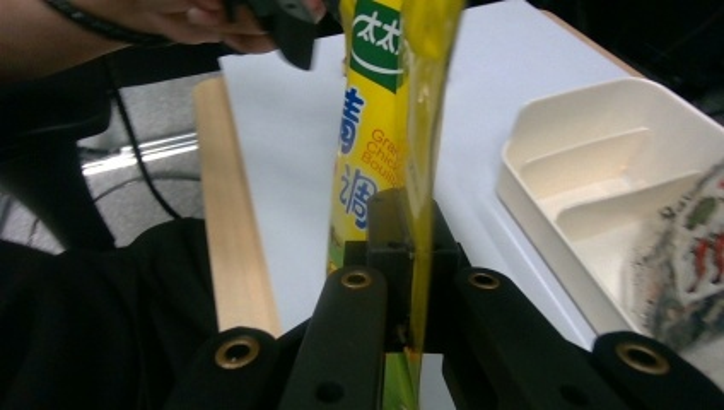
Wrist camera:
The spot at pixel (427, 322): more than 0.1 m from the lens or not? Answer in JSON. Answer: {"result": false}
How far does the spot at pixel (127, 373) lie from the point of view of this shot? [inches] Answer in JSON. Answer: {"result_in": 11.2}
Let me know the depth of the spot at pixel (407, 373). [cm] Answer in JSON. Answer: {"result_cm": 8.2}
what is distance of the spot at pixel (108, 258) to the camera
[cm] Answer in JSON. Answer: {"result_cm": 37.3}
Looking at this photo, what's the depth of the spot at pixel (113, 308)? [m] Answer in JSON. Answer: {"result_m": 0.311}
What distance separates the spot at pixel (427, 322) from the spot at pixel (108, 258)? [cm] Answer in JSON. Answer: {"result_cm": 40.0}
